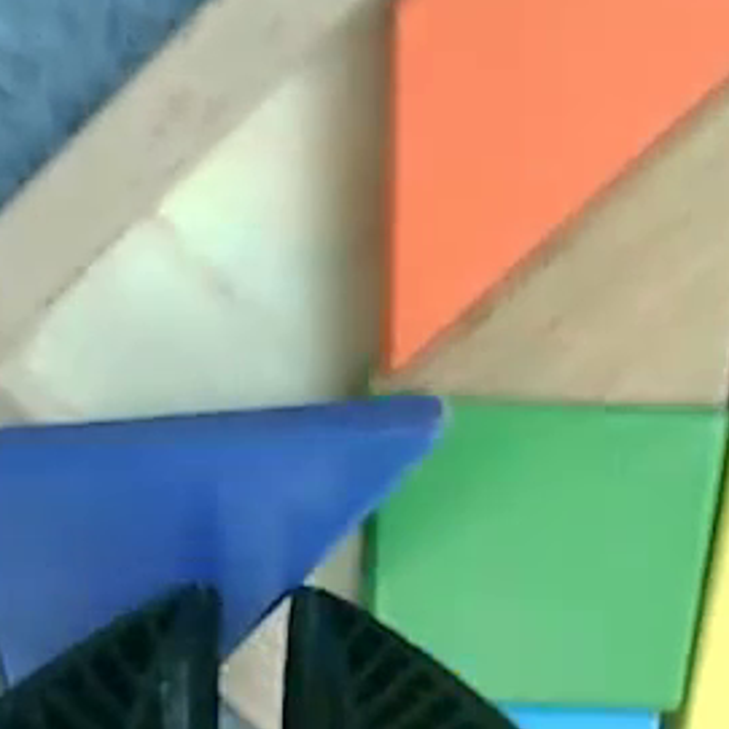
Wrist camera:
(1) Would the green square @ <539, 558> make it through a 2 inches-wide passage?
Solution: Yes
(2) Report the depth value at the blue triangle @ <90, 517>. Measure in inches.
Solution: 4.8 inches
